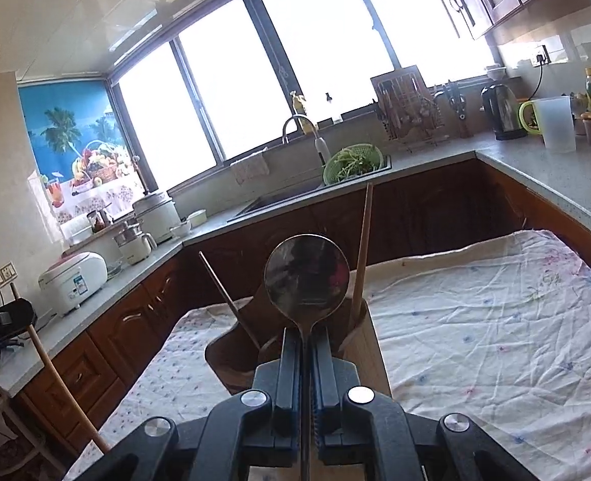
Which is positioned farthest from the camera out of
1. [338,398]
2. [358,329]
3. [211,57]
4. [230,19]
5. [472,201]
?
[211,57]

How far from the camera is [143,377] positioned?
20.77 inches

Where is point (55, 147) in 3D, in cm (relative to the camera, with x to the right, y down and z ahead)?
(-157.6, -63.2, 154.4)

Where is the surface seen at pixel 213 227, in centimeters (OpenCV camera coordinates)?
(-41.9, -6.9, 155.9)

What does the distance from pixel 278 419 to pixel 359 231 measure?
124.0cm

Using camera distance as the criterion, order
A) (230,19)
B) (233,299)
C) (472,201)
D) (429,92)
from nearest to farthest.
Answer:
(472,201)
(429,92)
(233,299)
(230,19)

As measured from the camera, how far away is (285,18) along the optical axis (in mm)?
1656

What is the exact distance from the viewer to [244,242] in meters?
1.45

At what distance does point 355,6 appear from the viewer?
1.52 metres

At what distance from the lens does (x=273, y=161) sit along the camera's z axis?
1.83 metres

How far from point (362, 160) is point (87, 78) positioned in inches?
87.19

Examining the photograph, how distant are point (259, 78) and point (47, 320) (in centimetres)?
190.6

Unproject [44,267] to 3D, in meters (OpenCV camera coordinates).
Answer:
(-1.324, 0.122, 1.251)

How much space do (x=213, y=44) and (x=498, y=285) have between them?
7.317ft

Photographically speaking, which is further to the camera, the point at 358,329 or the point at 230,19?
the point at 230,19

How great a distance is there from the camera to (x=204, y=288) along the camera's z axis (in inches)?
63.43

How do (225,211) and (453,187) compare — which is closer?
(453,187)

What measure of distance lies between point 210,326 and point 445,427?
2.053 feet

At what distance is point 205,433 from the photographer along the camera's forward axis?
0.205 ft

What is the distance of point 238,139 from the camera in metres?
2.07

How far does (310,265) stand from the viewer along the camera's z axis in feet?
0.43

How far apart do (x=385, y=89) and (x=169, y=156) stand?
1667 mm
